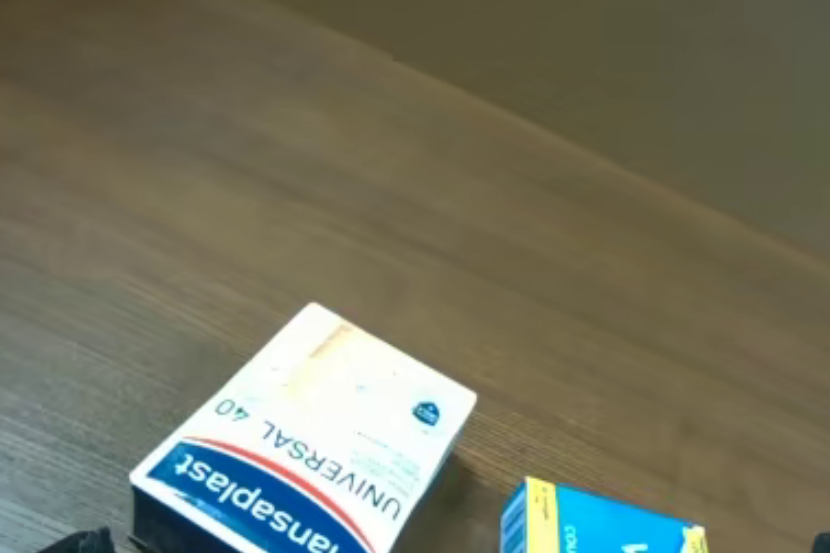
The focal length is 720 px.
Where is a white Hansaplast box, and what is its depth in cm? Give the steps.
Position in the image: (310, 477)
Endpoints: (198, 409), (402, 526)
Size in the image = √((402 - 198)² + (526 - 409)²) = 235 px
Real size ≈ 7.8 cm
Distance from the camera = focal length × real size / size in the image = 720 × 7.8 / 235 = 23.9 cm
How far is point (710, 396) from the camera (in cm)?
41.6
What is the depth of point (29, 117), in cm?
38.6
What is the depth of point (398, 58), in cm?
60.9
